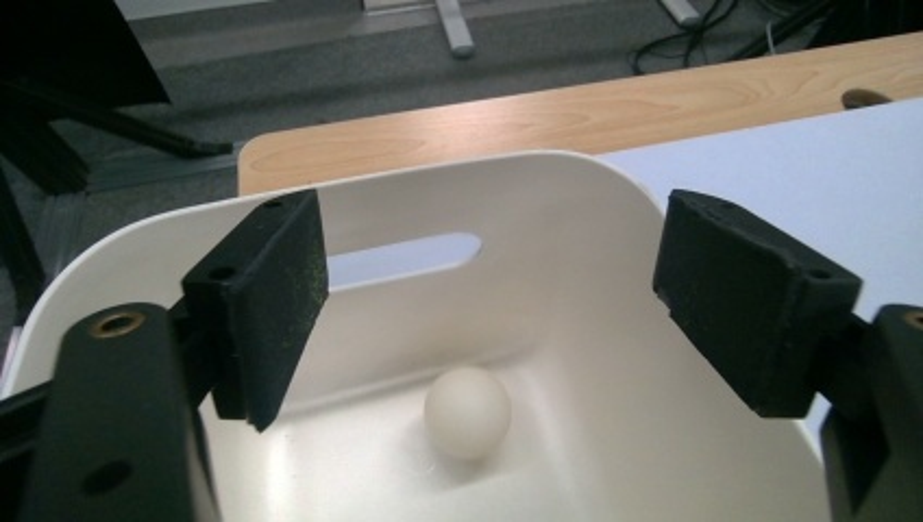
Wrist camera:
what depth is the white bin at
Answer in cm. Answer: 20.1 cm
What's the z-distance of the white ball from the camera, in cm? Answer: 23.4 cm
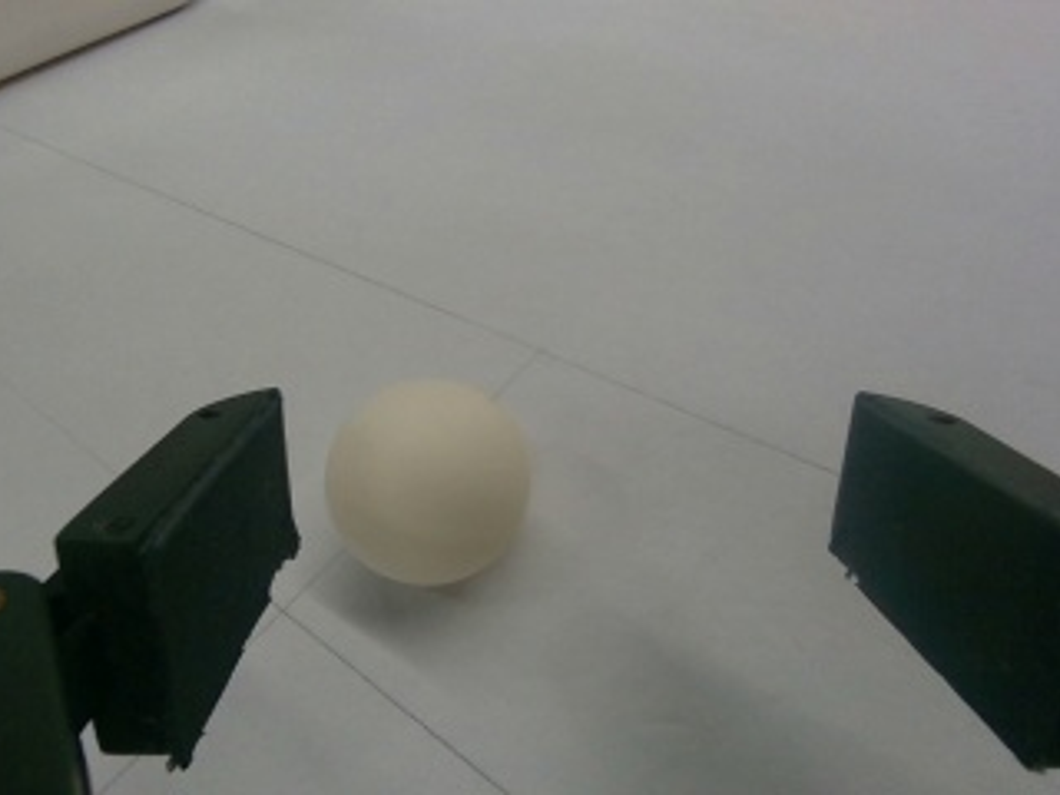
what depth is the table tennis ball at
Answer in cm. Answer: 12.5 cm
